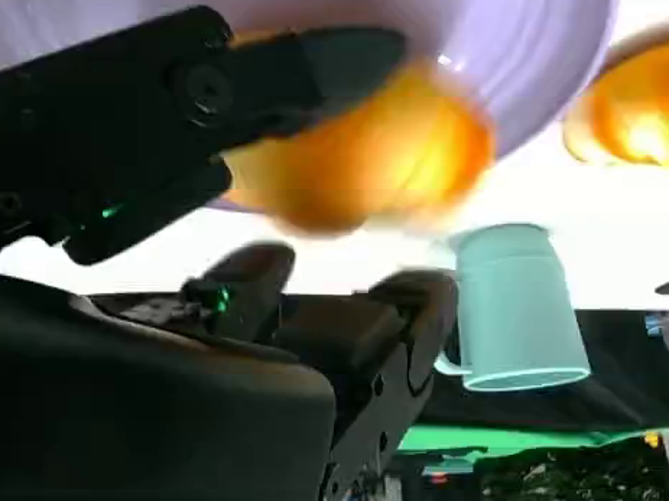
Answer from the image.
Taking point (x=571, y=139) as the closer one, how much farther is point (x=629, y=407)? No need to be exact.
about 65cm

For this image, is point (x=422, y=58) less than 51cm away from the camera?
yes

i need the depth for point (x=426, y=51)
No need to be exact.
about 20cm

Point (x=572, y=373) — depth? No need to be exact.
about 35cm

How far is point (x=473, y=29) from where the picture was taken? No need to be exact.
about 19cm

